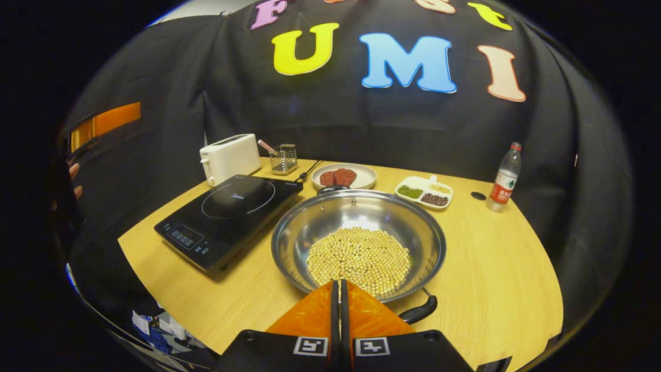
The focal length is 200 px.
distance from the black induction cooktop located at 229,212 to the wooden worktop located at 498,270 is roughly 57 cm
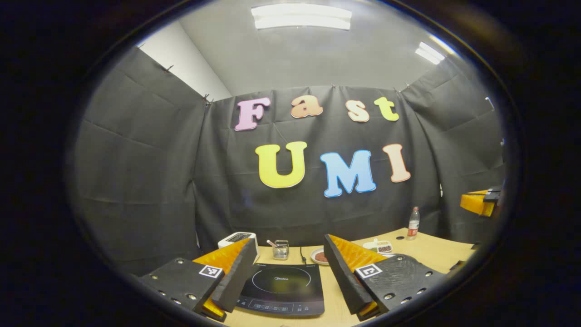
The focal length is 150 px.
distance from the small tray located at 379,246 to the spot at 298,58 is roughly 273 cm
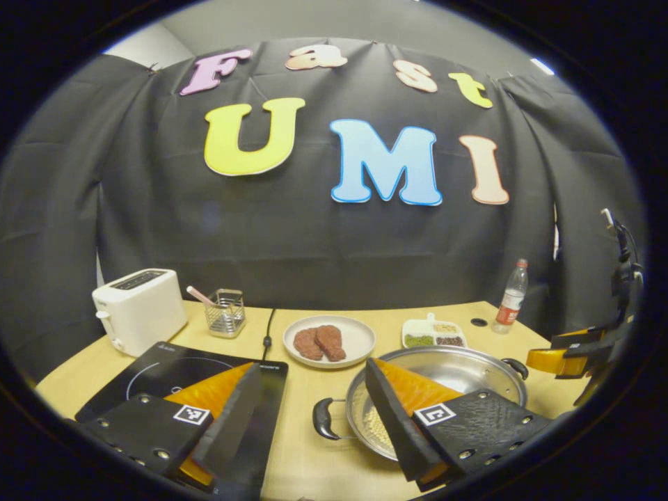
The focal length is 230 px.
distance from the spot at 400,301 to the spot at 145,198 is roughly 102 cm
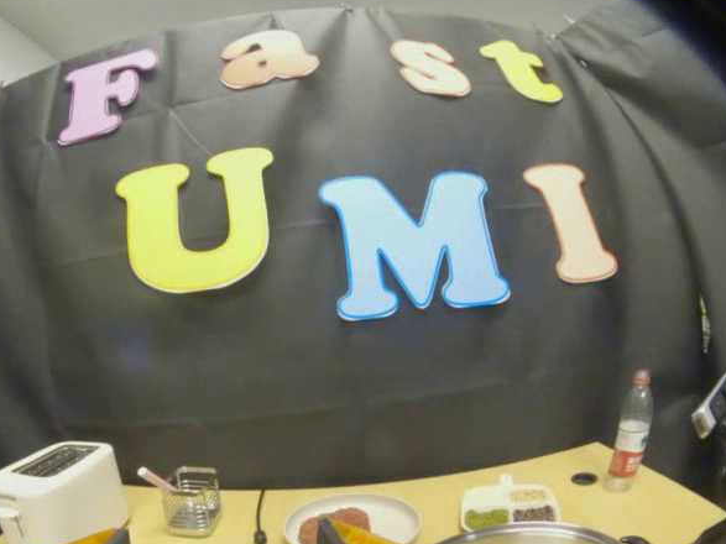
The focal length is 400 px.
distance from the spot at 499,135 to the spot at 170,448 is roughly 112 cm
